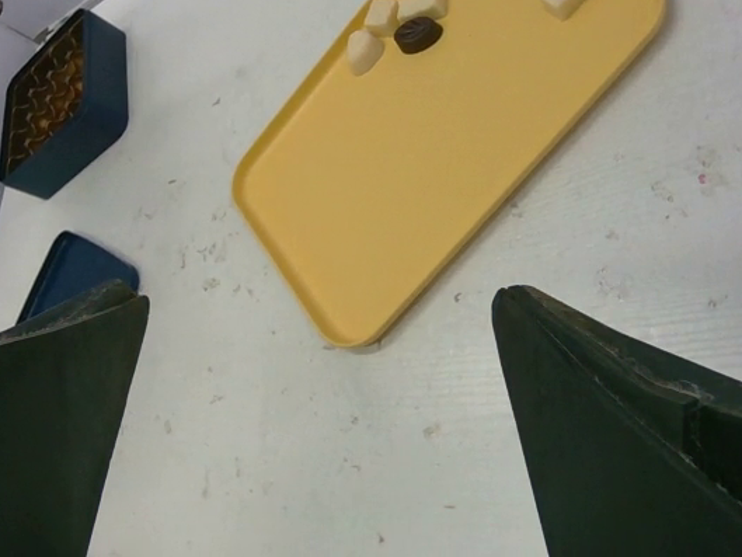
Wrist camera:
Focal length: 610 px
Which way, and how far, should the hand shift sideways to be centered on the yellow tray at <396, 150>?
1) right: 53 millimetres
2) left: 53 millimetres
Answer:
1
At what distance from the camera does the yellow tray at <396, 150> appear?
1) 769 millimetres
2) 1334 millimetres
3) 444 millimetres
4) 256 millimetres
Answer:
3
